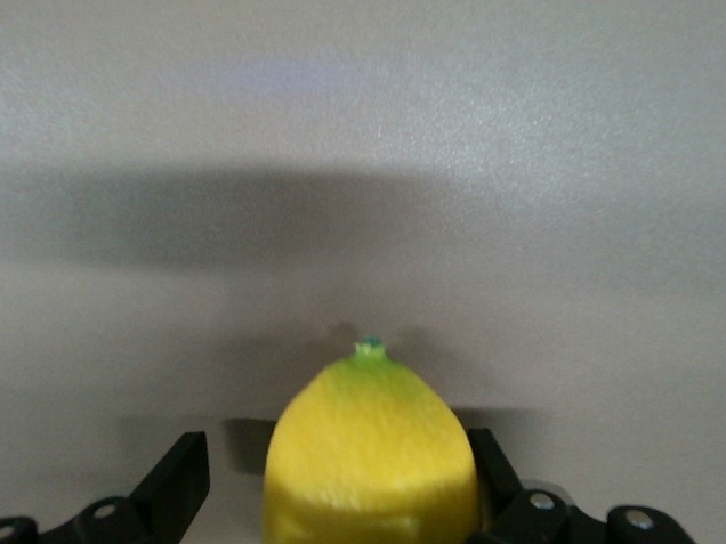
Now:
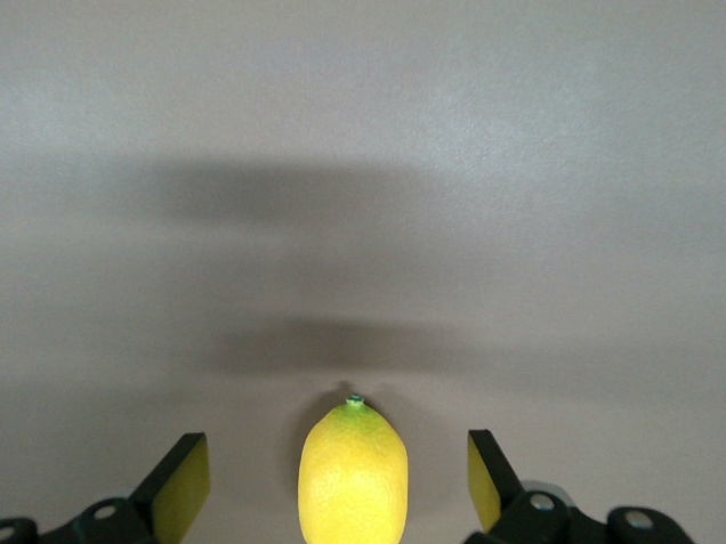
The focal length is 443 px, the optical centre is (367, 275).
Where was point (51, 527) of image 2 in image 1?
on the gripper
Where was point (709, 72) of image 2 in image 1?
out of view
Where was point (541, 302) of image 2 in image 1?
[697, 175]
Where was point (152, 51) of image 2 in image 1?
out of view
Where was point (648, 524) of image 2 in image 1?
on the gripper
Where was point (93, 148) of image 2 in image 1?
out of view
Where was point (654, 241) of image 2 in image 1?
out of view
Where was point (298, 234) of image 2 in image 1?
[247, 39]
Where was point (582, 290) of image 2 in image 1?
out of view
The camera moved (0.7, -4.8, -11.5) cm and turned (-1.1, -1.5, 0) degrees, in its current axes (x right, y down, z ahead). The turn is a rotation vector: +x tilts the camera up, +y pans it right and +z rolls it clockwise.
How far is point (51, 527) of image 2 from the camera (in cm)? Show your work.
In image 1: it moves with the camera, so can't triangulate
Estimated depth ≈ 29.3 cm
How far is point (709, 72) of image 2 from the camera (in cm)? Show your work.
In image 1: out of view, so can't triangulate
Estimated depth ≈ 21.3 cm
